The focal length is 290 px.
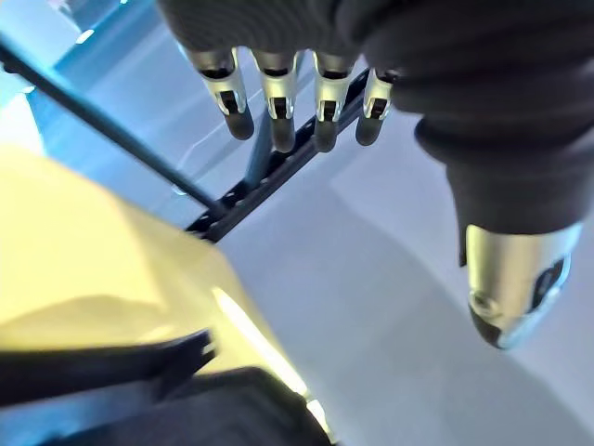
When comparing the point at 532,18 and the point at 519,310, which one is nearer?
the point at 532,18

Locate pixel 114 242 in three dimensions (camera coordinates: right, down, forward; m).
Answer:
(-0.103, 0.001, 0.160)

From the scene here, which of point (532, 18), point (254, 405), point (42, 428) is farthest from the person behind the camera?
point (254, 405)

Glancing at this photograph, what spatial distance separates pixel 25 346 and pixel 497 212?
0.15m

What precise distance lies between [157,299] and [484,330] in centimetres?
17.5

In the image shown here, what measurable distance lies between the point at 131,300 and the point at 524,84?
15.6 centimetres

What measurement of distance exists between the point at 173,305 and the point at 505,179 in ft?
0.51

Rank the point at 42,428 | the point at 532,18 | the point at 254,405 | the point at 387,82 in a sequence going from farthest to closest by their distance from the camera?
the point at 387,82, the point at 254,405, the point at 42,428, the point at 532,18

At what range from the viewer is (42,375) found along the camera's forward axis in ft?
0.28

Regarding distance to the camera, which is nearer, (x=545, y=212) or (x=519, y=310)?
(x=545, y=212)

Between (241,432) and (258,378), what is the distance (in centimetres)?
2.3

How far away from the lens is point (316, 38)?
100 millimetres

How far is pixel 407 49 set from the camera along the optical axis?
0.08 metres

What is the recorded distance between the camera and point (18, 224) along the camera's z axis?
12.1 cm

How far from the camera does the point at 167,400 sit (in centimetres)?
8.3

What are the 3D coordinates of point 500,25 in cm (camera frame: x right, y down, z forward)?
(4.4, -4.8, 6.4)

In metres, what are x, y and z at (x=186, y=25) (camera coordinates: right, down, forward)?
(-0.044, -0.081, 0.109)

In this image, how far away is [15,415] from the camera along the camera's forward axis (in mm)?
69

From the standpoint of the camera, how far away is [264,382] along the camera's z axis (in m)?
0.12

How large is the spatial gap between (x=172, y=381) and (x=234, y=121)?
0.15m

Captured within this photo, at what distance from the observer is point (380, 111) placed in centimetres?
19.6

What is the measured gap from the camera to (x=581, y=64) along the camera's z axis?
64 mm

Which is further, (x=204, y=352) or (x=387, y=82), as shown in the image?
(x=387, y=82)
